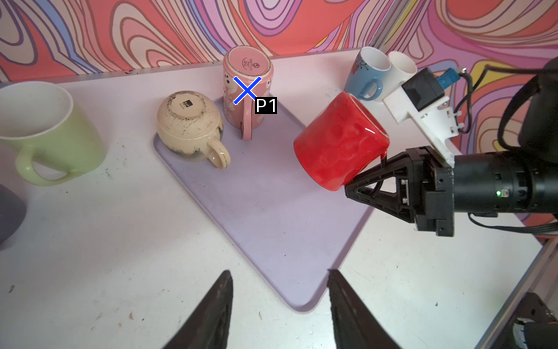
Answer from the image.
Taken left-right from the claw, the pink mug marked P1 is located 0.051 metres left.
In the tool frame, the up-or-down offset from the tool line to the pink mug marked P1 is 0.055 metres up.
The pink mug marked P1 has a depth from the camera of 0.322 metres.
